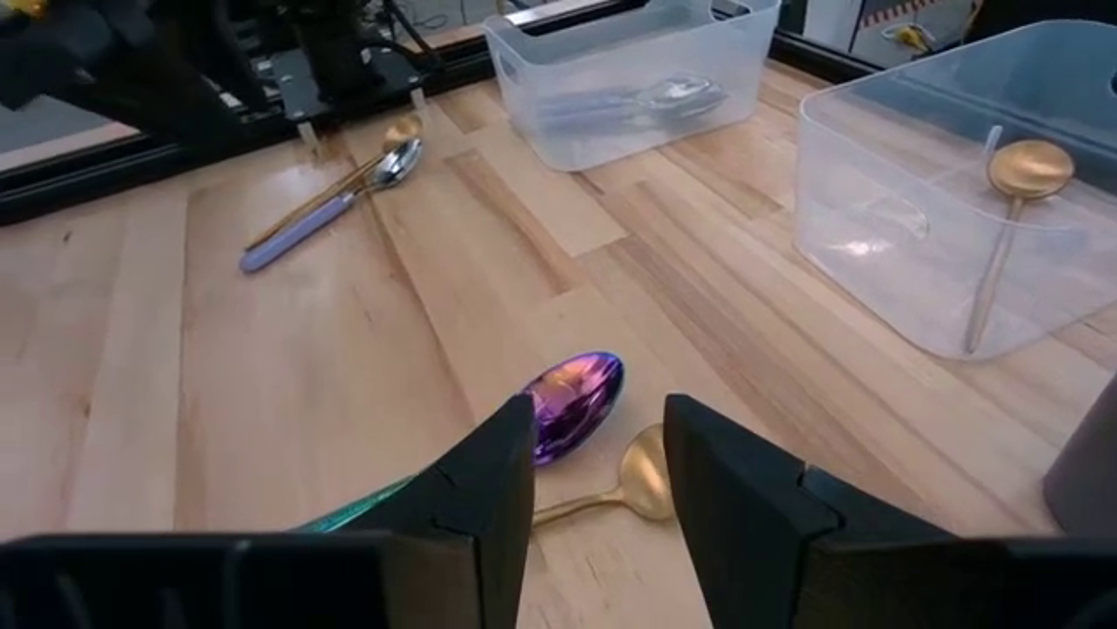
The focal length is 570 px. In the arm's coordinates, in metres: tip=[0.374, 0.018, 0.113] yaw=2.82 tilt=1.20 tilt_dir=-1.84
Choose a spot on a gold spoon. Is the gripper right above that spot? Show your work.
Gold spoon: pixel (1030, 172)
Where the gripper would land: below the image
Error right in the image ~ 0.251 m
Error up in the image ~ 0.227 m
Image right, in the arm's axes = (cos(yaw), sin(yaw)) = (cos(2.82), sin(2.82)) = (-0.949, 0.316)
Image up, in the arm's axes = (-sin(yaw), cos(yaw)) = (-0.316, -0.949)
Move = error right * image right + error up * image up = 0.251 * (-0.949, 0.316) + 0.227 * (-0.316, -0.949) = (-0.310, -0.136) m
Goal = tip + move = (0.374, 0.018) + (-0.310, -0.136) = (0.064, -0.118) m
Distance to move = sqrt((-0.310)**2 + (-0.136)**2) = 0.339 m
Lined up (within 0.02 m)? 0.339 >= 0.02, so no
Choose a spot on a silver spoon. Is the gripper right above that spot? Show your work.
Silver spoon: pixel (393, 168)
Where the gripper would land: below the image
Error right in the image ~ -0.150 m
Error up in the image ~ 0.332 m
Image right, in the arm's axes = (cos(yaw), sin(yaw)) = (cos(2.82), sin(2.82)) = (-0.949, 0.316)
Image up, in the arm's axes = (-sin(yaw), cos(yaw)) = (-0.316, -0.949)
Move = error right * image right + error up * image up = -0.150 * (-0.949, 0.316) + 0.332 * (-0.316, -0.949) = (0.037, -0.362) m
Goal = tip + move = (0.374, 0.018) + (0.037, -0.362) = (0.411, -0.344) m
Distance to move = sqrt(0.037**2 + (-0.362)**2) = 0.364 m
Lined up (within 0.02 m)? 0.364 >= 0.02, so no
